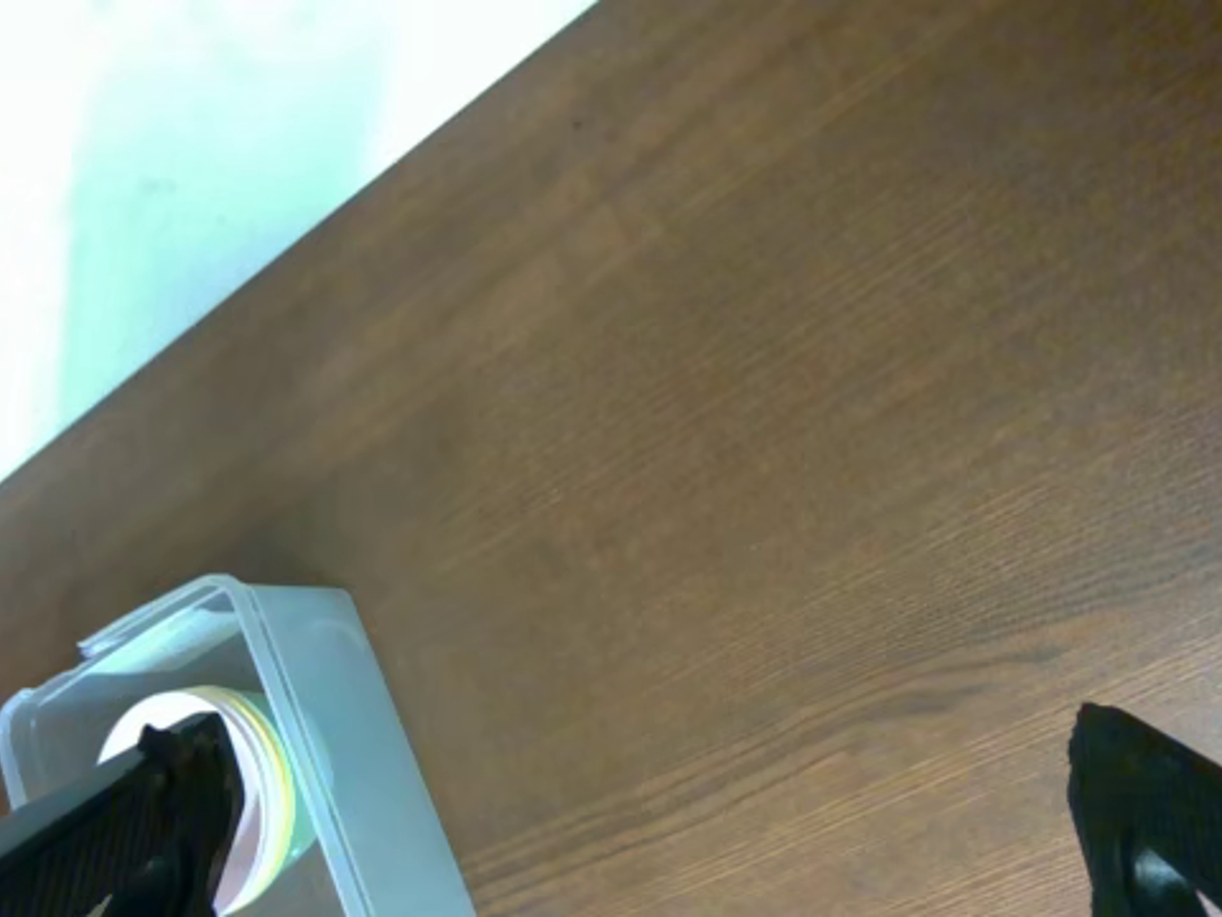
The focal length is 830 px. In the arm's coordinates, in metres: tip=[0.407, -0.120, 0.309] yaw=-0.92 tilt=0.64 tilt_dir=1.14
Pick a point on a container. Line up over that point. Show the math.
Container: at (271, 640)
Where the gripper would land: (858, 611)
Error right in the image ≈ -0.269 m
Error up in the image ≈ -0.019 m
Image right, in the arm's axes = (cos(yaw), sin(yaw)) = (cos(-0.92), sin(-0.92)) = (0.606, -0.796)
Image up, in the arm's axes = (-sin(yaw), cos(yaw)) = (0.796, 0.606)
Move = error right * image right + error up * image up = -0.269 * (0.606, -0.796) + (-0.019) * (0.796, 0.606) = (-0.178, 0.203) m
Goal = tip + move = (0.407, -0.120) + (-0.178, 0.203) = (0.229, 0.083) m
Length of the move = sqrt((-0.178)^2 + 0.203^2) = 0.270 m
Already lined up (within 0.02 m)? 0.270 >= 0.02, so no
